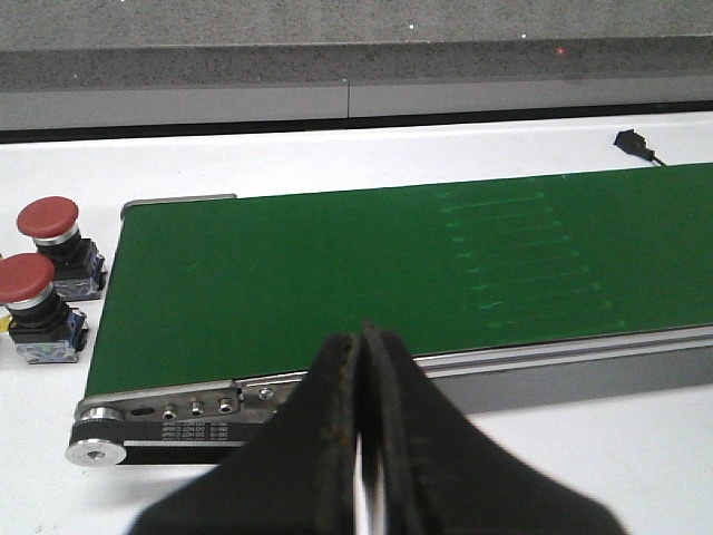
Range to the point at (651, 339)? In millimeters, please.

322 millimetres

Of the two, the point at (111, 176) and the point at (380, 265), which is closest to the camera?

The point at (380, 265)

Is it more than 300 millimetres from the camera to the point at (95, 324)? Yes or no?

Yes

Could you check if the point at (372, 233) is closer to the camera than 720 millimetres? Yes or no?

Yes

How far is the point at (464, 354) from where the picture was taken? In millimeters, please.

307 millimetres

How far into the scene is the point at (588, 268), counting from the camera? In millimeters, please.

355 millimetres

